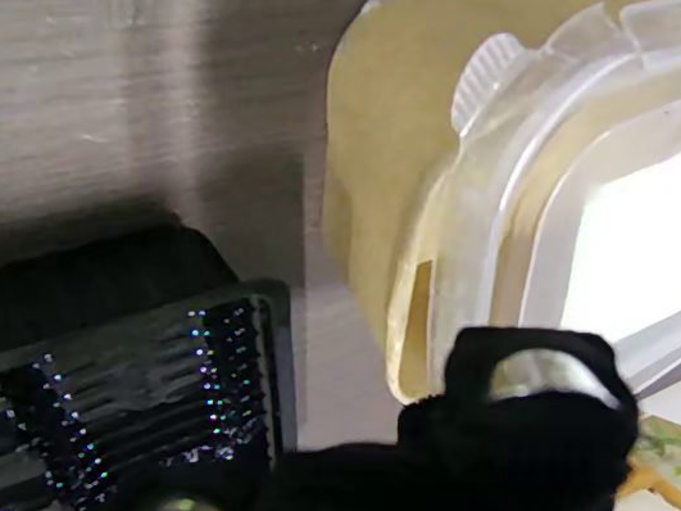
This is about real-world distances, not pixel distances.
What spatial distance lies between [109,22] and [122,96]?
0.017 metres

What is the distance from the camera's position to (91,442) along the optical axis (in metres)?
0.190

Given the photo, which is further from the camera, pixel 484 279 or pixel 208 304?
pixel 208 304

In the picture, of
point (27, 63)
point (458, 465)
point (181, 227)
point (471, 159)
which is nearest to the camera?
point (458, 465)

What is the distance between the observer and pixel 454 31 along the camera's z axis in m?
0.157

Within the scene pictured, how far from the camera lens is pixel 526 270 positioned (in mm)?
109

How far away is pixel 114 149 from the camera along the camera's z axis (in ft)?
0.557

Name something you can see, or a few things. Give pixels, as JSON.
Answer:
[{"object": "lid", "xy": [670, 186]}]

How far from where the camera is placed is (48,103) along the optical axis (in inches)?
6.16

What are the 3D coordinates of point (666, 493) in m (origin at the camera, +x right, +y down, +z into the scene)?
(0.230, 0.168, 0.457)

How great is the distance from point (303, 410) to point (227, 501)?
0.229 metres

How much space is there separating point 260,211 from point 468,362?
0.144m

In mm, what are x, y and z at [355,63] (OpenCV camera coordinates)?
(5, -45, 174)

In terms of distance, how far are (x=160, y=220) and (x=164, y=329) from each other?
0.038 m

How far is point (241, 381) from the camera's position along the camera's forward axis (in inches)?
7.96

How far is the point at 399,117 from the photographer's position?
0.514ft

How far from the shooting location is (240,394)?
207mm

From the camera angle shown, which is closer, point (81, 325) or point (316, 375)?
point (81, 325)
